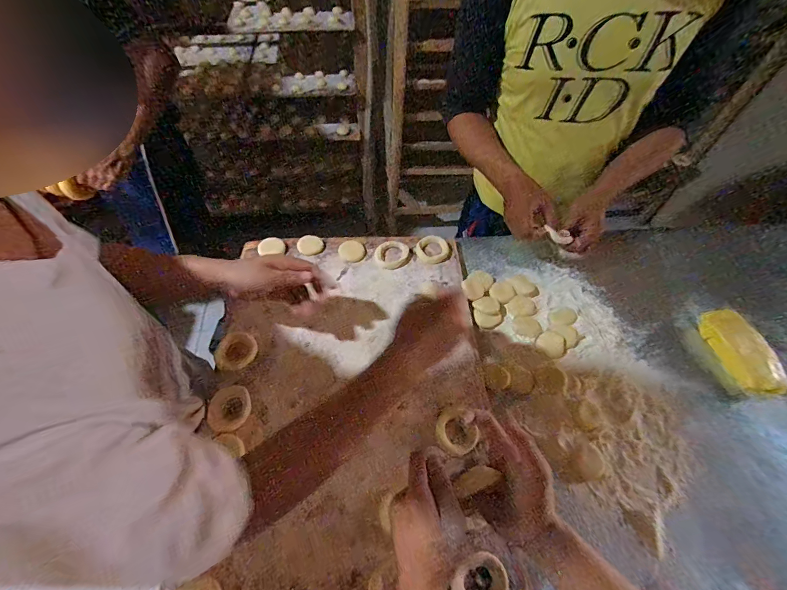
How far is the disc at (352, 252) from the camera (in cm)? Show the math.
Edge pixels: (337, 250), (366, 250)
True span ≈ 5.8 cm
Span in pixels = 366 − 337 = 29 px
Focal length ≈ 360 px
Depth = focal length × true span / span in pixels = 360 × 5.8 / 29 = 72.0 cm
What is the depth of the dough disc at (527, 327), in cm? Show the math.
Edge pixels: (513, 328), (542, 328)
True span ≈ 5.2 cm
Span in pixels = 542 − 513 = 29 px
Depth = focal length × true span / span in pixels = 360 × 5.2 / 29 = 64.6 cm
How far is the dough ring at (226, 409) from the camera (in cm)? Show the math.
Edge pixels: (229, 386), (229, 432)
True span ≈ 6.8 cm
Span in pixels = 432 − 386 = 46 px
Depth = focal length × true span / span in pixels = 360 × 6.8 / 46 = 53.2 cm
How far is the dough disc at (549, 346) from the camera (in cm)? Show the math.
Edge pixels: (540, 334), (565, 353)
True span ≈ 5.5 cm
Span in pixels = √((565 − 540)² + (353 − 334)²) = 31 px
Depth = focal length × true span / span in pixels = 360 × 5.5 / 31 = 63.9 cm
